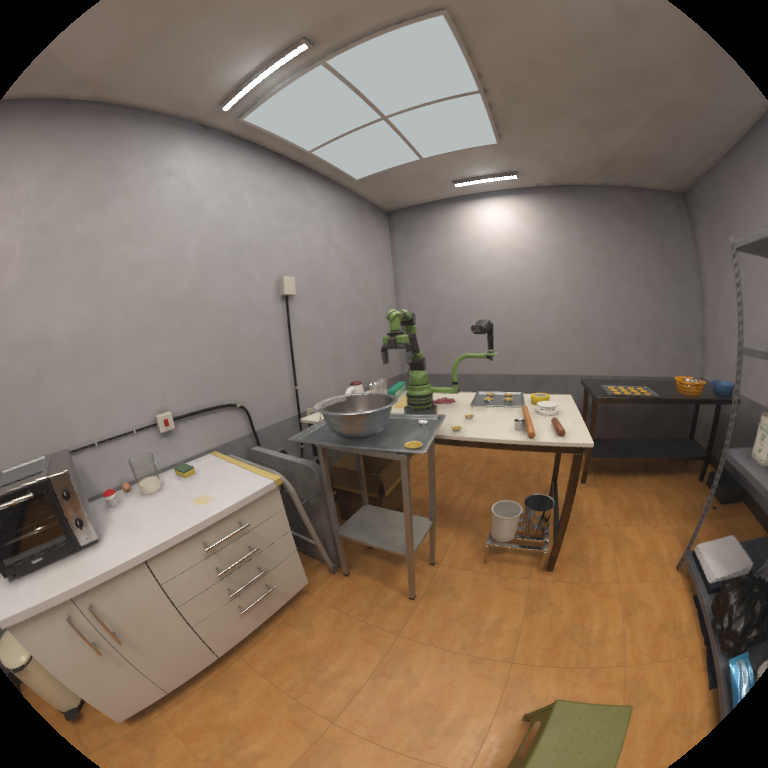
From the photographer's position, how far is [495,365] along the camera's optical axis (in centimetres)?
269.2

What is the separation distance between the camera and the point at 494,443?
1.13 m

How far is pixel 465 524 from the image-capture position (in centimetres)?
162.1

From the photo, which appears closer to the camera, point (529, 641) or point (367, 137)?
point (529, 641)

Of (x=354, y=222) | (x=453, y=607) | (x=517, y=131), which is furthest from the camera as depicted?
(x=354, y=222)

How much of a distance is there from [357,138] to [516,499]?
2.72 metres

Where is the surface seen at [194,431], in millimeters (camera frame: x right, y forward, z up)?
(-938, 1198, -235)

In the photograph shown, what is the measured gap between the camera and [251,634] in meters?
0.84

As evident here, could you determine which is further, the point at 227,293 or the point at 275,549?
the point at 227,293

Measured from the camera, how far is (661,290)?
5.546ft

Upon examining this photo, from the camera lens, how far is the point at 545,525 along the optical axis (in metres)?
1.19

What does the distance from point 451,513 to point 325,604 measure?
3.343 ft

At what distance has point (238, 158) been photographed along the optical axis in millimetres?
1222

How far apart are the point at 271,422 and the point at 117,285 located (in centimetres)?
116.5

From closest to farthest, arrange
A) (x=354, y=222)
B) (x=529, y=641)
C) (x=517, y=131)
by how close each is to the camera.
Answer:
(x=529, y=641)
(x=517, y=131)
(x=354, y=222)

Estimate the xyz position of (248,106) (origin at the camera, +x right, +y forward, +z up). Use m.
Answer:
(-0.747, 0.925, 1.530)

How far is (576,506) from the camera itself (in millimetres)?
1535

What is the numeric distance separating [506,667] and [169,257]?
227.6cm

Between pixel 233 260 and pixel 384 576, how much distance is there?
1883 millimetres

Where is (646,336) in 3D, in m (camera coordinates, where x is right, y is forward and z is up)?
(2.453, 1.871, 0.444)

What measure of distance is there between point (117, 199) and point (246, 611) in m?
1.83

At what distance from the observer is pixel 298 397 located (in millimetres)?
1831

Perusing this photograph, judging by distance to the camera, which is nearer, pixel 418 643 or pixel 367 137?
pixel 418 643
